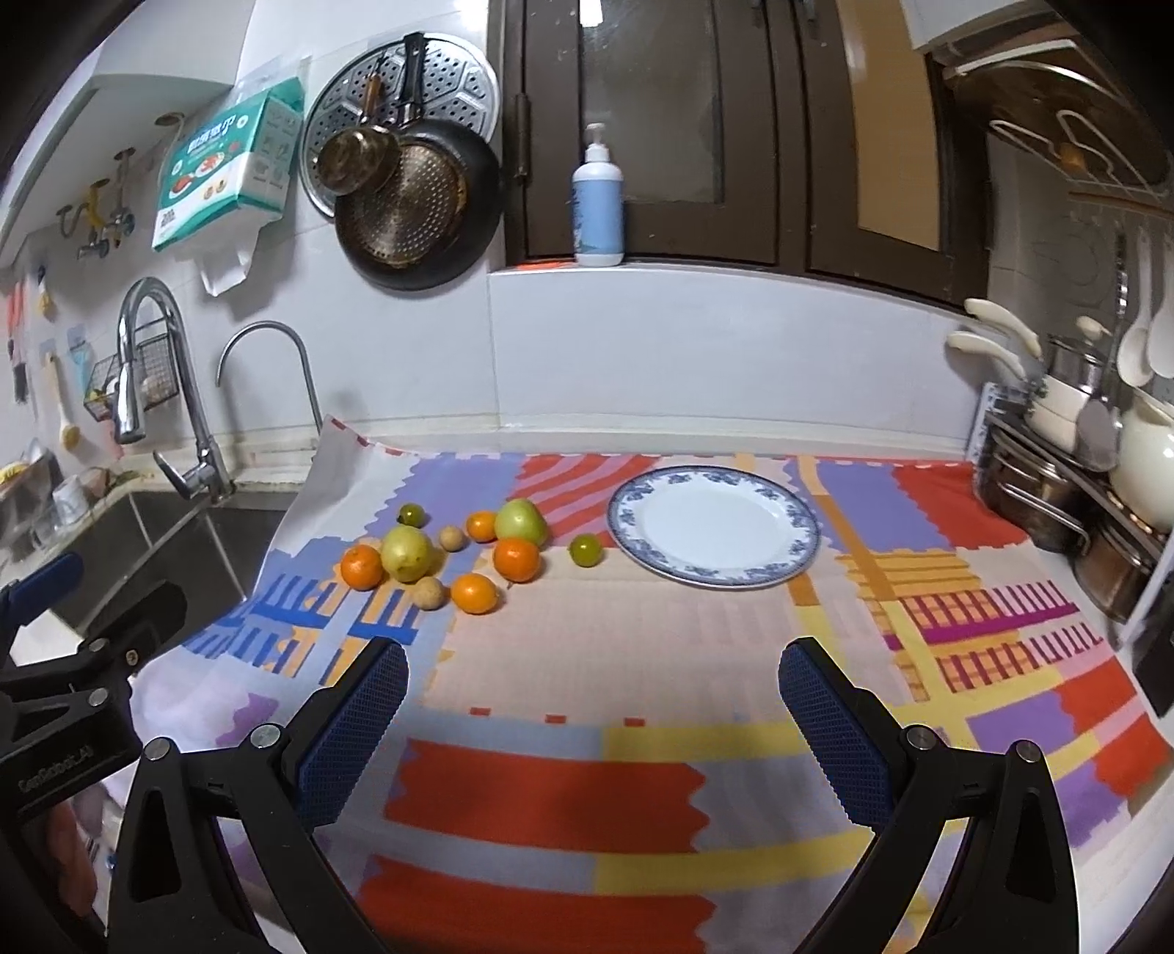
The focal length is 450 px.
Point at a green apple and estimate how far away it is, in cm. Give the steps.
Pixel: (522, 519)
Opposite edges: (495, 515), (548, 527)
Size in pixels = √((548 − 495)² + (527 − 515)²) = 54 px
Physical size ≈ 4.9 cm
Depth = focal length × physical size ÷ size in pixels = 450 × 4.9 ÷ 54 = 40.8 cm
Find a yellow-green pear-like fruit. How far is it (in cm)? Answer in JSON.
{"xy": [406, 552], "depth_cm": 36.3}
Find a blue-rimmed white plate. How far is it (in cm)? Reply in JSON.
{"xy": [635, 507], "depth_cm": 47.2}
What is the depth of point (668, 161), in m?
0.464
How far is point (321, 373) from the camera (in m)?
0.556
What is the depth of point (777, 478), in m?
0.537
